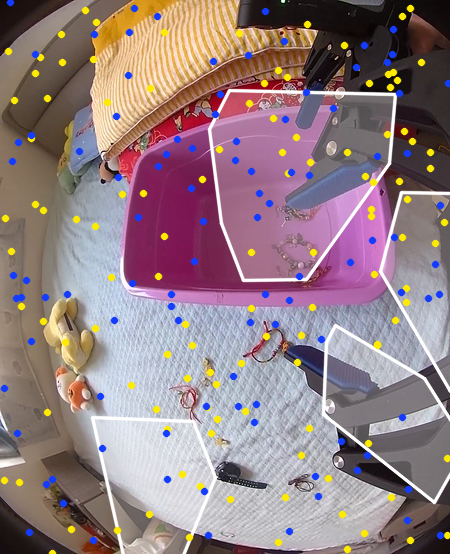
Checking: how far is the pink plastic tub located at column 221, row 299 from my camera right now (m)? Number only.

0.23

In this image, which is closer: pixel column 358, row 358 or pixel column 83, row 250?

pixel column 358, row 358

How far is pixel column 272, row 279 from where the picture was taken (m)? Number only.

0.39

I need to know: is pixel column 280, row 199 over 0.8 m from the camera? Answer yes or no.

No.

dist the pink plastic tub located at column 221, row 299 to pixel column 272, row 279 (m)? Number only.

0.19

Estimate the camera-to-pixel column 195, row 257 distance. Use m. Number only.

0.45

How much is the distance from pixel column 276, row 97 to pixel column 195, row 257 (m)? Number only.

0.35

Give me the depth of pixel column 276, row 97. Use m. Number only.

0.22

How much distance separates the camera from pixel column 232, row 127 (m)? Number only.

0.26

